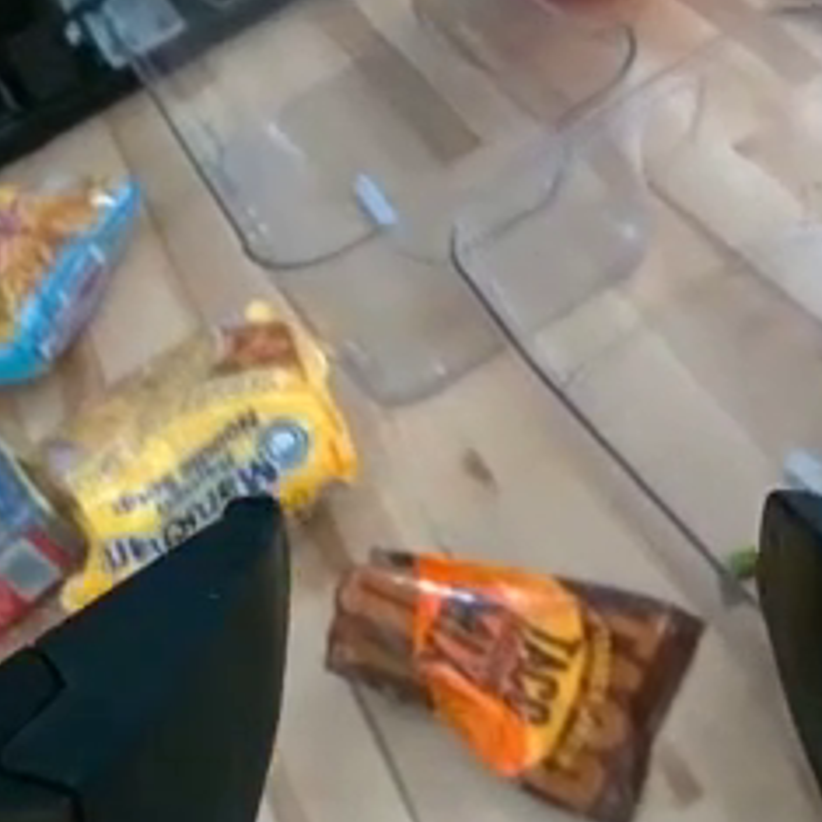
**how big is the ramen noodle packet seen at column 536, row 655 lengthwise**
around 11.6 cm

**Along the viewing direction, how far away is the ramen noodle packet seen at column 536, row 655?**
around 39.0 cm

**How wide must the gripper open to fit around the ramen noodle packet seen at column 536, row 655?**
around 6.4 cm

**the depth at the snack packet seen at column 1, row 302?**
around 54.4 cm

